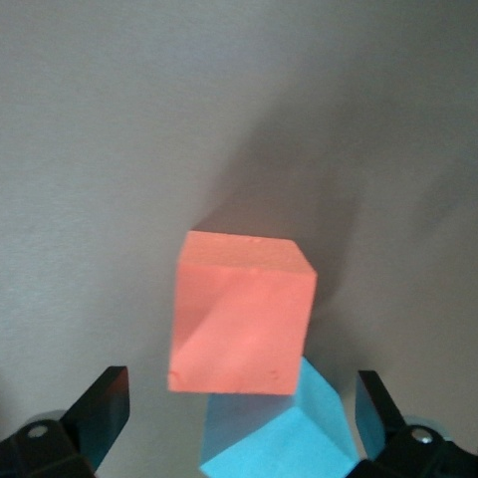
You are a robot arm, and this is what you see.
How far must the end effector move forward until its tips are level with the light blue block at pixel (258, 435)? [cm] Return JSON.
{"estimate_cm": 2}

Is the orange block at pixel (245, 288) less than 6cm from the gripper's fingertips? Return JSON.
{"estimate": true}

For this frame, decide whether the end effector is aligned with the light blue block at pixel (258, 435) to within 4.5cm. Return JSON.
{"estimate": true}

